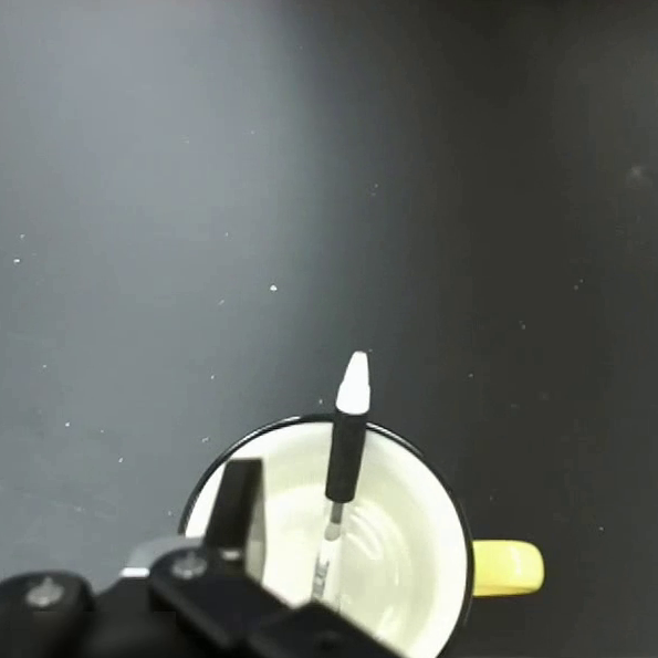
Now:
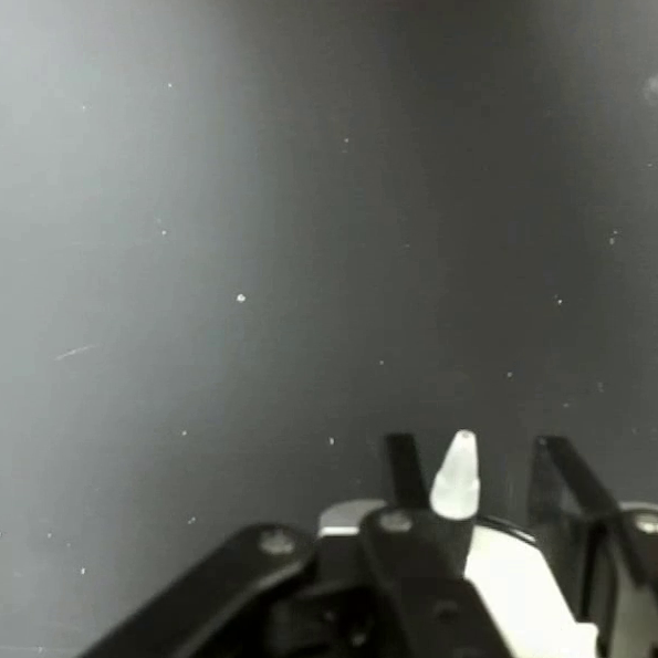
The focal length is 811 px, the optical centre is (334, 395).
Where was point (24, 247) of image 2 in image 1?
[127, 231]
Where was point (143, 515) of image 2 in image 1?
[171, 429]
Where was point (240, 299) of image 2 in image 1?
[273, 288]
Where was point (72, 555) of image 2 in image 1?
[115, 448]
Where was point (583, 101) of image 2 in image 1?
[572, 178]
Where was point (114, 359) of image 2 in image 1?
[173, 317]
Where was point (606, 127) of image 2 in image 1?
[588, 200]
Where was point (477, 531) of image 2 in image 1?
[374, 433]
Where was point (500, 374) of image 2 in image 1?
[463, 373]
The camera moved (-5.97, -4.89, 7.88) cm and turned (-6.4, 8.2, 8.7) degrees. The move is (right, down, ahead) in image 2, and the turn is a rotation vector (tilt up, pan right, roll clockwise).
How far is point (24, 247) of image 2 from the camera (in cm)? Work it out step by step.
In image 1: (127, 231)
Lens distortion: small
With the camera's turn undone = (127, 231) rotated by (6.4, -8.2, -8.7) degrees = (-42, 169)
Parallax in y = 169 - 247 = -78 px
Pixels from centre = 169 - 395 = -226 px
Depth = (focal length * move down - pixels from centre * move ahead) / parallax = (811 * (-4.89) - (-226) * 7.88) / (-78) = (-3965.79 - (-1780.88)) / (-78) = -2184.91 / (-78) = 28.0 cm
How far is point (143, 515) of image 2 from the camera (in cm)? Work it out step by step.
In image 1: (171, 429)
Lens distortion: small
With the camera's turn undone = (171, 429) rotated by (6.4, -8.2, -8.7) degrees = (47, 372)
Parallax in y = 372 - 515 = -143 px
Pixels from centre = 372 - 395 = -23 px
Depth = (focal length * move down - pixels from centre * move ahead) / parallax = (811 * (-4.89) - (-23) * 7.88) / (-143) = (-3965.79 - (-181.24)) / (-143) = -3784.55 / (-143) = 26.5 cm
